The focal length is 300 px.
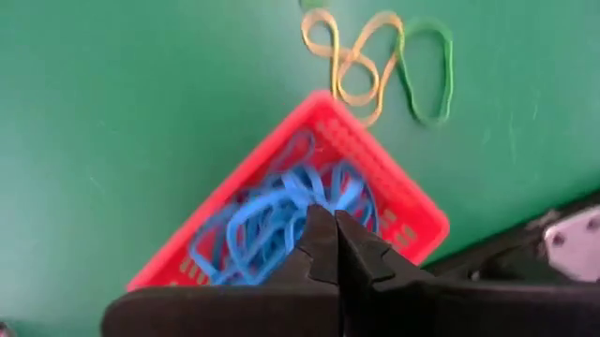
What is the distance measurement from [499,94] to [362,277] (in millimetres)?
213

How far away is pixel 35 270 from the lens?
0.205 m

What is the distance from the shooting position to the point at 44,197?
195 mm

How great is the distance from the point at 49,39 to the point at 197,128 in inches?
3.79

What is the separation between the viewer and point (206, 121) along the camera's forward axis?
19.7 cm

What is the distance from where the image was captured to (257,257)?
0.574 ft

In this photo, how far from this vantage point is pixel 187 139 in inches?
7.82

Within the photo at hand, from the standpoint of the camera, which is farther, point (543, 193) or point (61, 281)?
point (543, 193)

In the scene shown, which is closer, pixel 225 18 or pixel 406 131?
pixel 225 18

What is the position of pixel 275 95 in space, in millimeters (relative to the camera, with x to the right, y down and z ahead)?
(-19, -49, 199)

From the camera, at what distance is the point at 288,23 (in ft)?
0.625

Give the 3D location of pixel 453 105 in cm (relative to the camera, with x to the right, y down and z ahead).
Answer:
(10.6, -4.6, 21.6)

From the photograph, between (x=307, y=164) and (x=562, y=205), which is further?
(x=562, y=205)

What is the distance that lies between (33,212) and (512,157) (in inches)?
13.42

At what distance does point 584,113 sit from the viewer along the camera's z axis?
23.0 centimetres

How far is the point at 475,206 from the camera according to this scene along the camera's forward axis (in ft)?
0.777

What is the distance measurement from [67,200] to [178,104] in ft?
0.320
